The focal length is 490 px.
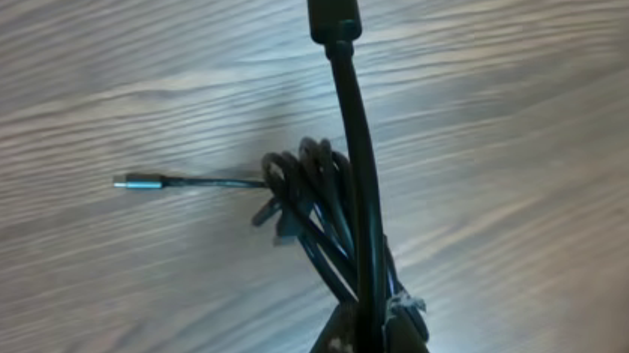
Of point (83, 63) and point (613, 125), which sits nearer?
point (83, 63)

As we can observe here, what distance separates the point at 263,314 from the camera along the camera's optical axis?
37.8 centimetres

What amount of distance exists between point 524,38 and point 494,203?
136 mm

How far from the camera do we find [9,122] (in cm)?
35.5

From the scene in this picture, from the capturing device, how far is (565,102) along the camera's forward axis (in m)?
0.377

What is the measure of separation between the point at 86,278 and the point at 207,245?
0.279 ft

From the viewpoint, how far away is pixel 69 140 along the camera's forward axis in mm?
359

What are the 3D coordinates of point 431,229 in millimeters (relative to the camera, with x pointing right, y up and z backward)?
(93, -42, -380)

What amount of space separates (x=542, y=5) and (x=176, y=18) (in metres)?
0.282

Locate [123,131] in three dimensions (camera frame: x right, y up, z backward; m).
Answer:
(-0.132, 0.032, -0.360)

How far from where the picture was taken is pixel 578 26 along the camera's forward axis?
372 millimetres

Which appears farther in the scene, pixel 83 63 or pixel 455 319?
pixel 455 319

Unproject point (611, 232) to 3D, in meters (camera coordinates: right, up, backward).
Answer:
(0.255, -0.048, -0.391)

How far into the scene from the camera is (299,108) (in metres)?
0.365

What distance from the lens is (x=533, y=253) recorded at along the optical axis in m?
0.388

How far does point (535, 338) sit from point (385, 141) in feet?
0.694

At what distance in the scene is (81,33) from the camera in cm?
35.2

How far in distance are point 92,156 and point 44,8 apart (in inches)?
4.11

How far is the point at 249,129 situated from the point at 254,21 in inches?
3.08

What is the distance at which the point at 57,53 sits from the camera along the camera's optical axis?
1.157 feet
